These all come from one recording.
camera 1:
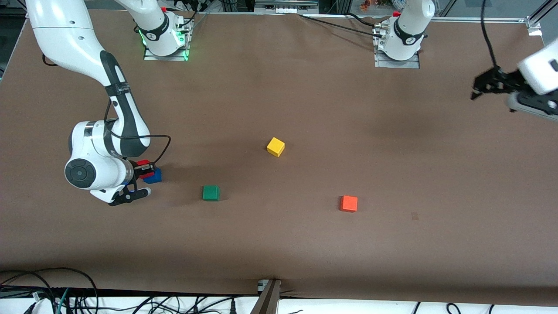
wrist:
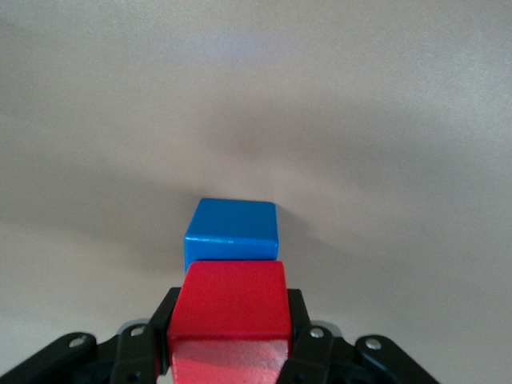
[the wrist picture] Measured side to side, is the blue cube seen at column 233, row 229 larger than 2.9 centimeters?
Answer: Yes.
